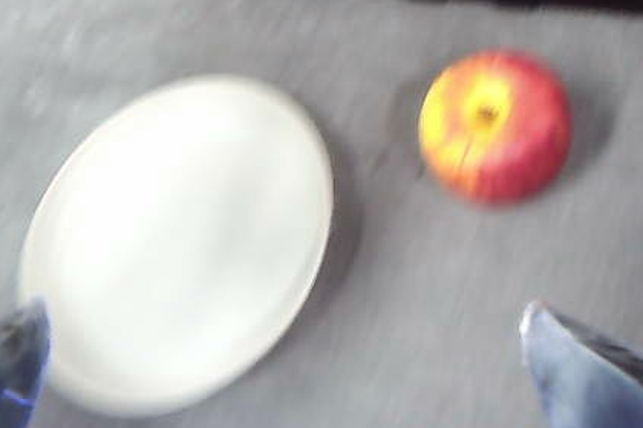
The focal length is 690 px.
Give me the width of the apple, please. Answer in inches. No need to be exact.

3 in

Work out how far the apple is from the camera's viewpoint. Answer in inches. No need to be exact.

13 in

